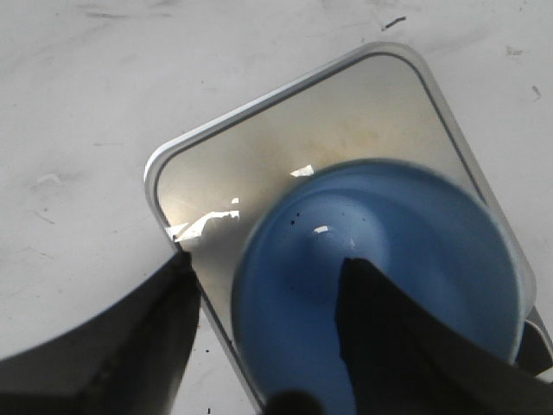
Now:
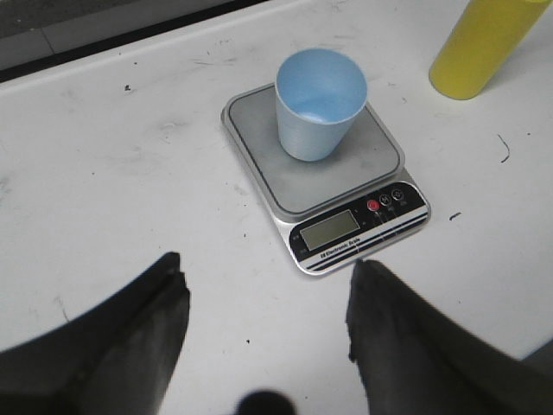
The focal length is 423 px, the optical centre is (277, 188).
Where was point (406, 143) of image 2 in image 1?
[527, 199]
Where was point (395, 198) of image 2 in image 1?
hidden
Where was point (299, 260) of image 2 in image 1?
out of view
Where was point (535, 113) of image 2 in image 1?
out of view
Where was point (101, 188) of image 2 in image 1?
out of view
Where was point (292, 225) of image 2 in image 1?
out of view
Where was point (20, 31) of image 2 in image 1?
out of view
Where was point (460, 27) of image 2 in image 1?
out of view
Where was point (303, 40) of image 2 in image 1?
out of view
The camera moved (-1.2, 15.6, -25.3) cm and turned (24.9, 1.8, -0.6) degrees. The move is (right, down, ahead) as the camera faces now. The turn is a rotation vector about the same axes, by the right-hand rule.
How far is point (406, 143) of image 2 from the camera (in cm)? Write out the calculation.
In image 1: (527, 199)
Lens distortion: small
Corrected for the turn = (527, 199) rotated by (-24.9, -1.8, 0.6) degrees = (536, 399)
Disparity in y = 399 − 143 = 256 px
Pixels from centre = 399 − 188 = 211 px
Depth = (focal length × move down − pixels from centre × move ahead) / disparity = (423 × 15.6 − 211 × (-25.3)) / 256 = (6598.8 − (-5338.3)) / 256 = 11937.1 / 256 = 46.6 cm
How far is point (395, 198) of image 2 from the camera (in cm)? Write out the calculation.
In image 1: hidden, so can't triangulate
Depth by eye ≈ 41.2 cm
